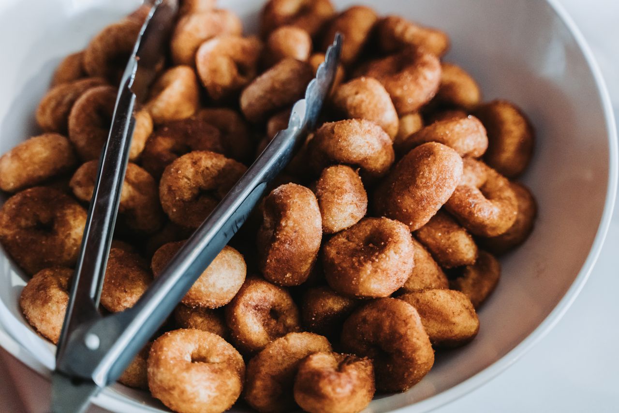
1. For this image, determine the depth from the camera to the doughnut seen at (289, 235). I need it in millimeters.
364
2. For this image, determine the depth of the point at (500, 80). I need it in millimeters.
481
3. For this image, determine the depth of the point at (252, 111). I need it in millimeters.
446
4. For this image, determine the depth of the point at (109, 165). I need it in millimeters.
370
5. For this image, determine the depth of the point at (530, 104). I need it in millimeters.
461
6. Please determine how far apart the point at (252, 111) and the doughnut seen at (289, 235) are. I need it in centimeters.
10.7
